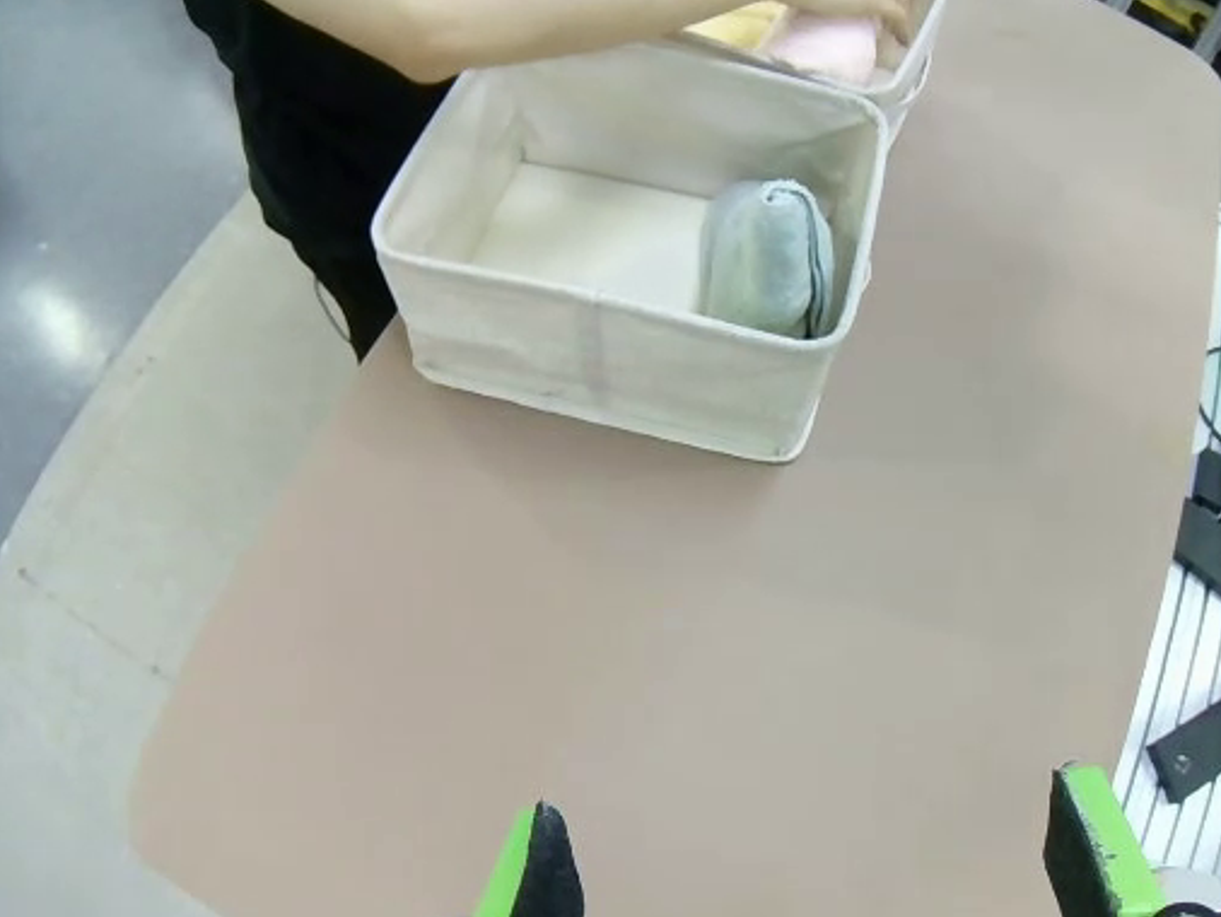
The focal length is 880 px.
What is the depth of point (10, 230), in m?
1.58
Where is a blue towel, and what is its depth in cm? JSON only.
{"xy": [766, 249], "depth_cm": 47.0}
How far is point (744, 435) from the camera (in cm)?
55.6
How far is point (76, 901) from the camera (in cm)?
117.1
